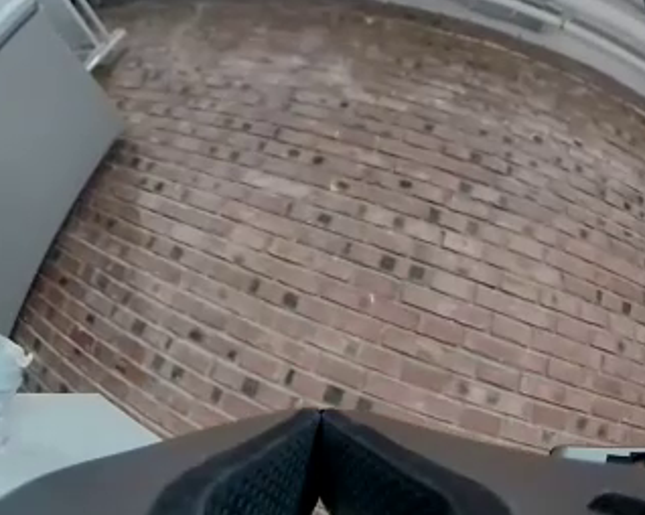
[INFO] foreground pick, the spot at pixel [447, 21] vs the spot at pixel [355, 177]: The spot at pixel [355, 177].
[INFO] estimated depth of the spot at pixel [528, 297]: 72.9 cm.
[INFO] depth to the spot at pixel [74, 311]: 78.8 cm.
[INFO] range to the spot at pixel [581, 290]: 72.1 cm.
